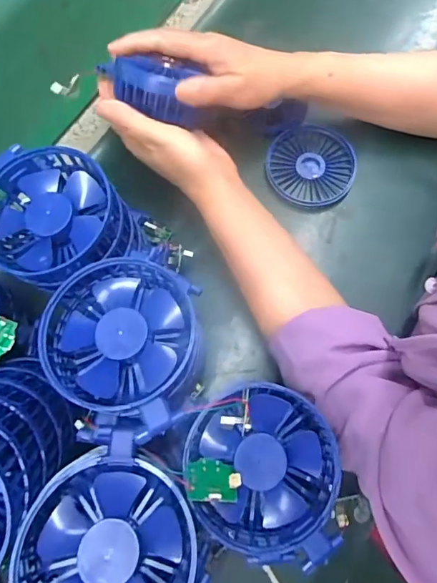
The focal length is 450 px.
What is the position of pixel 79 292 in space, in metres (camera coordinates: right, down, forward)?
(-0.091, 0.000, 0.300)

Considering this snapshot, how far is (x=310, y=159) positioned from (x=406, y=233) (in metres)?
0.120

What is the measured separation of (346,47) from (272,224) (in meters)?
0.278

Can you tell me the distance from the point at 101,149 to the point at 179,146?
0.457 ft

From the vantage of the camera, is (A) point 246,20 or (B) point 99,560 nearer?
(B) point 99,560

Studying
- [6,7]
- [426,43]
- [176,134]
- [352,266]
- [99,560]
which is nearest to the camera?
[99,560]

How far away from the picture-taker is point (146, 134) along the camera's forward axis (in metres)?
0.347

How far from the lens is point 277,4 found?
49.0cm

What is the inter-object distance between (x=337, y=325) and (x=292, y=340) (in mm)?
36

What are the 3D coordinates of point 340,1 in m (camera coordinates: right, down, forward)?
(0.142, -0.339, 0.493)

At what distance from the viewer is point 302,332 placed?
34.3 centimetres

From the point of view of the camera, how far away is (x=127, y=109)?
0.344 metres

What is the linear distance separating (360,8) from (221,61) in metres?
0.250

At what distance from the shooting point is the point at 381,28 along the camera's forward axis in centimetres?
48.9

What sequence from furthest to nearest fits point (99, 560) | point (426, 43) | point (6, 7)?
point (6, 7), point (426, 43), point (99, 560)

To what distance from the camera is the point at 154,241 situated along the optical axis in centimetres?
42.6

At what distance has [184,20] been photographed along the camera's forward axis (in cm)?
48.6

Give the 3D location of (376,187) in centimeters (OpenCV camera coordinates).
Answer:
(16.1, -10.6, 44.8)

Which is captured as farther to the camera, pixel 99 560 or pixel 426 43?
pixel 426 43

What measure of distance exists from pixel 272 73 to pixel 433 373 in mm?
265

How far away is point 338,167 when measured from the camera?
44.5 centimetres

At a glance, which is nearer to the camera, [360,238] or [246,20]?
[360,238]

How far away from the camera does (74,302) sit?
297 mm
